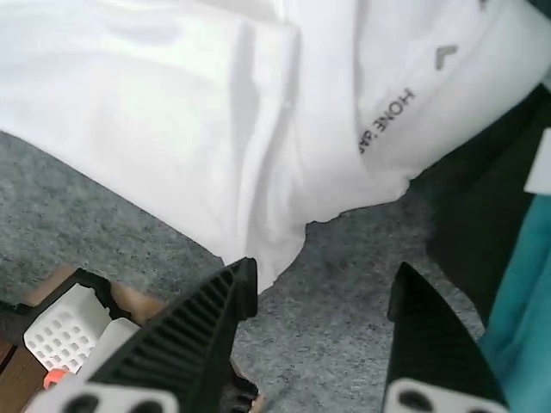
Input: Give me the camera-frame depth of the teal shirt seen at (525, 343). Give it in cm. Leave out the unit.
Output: 9.2
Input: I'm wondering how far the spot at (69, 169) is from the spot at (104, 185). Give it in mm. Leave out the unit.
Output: 22
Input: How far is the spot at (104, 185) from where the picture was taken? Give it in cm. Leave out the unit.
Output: 15.2
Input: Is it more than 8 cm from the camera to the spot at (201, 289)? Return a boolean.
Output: True
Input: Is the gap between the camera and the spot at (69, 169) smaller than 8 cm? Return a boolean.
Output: False
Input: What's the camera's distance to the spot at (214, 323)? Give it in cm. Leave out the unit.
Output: 9.9
